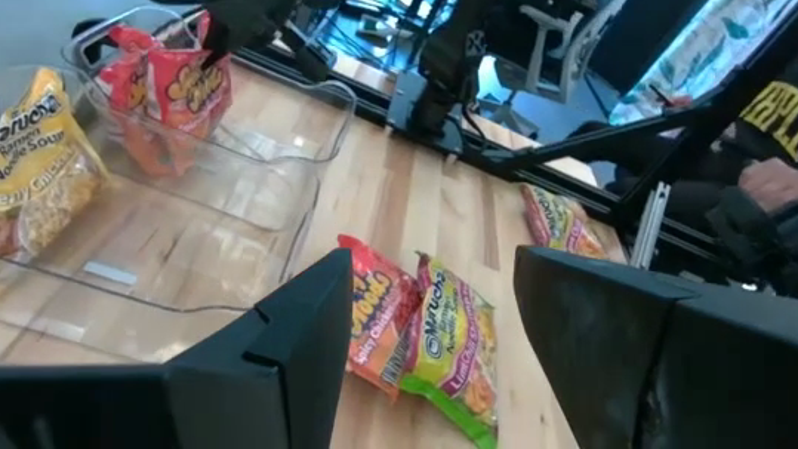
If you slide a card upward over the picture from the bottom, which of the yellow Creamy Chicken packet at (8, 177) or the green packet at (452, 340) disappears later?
The yellow Creamy Chicken packet.
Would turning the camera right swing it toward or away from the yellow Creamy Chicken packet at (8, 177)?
Away from.
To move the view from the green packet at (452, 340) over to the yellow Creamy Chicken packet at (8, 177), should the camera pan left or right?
Left.
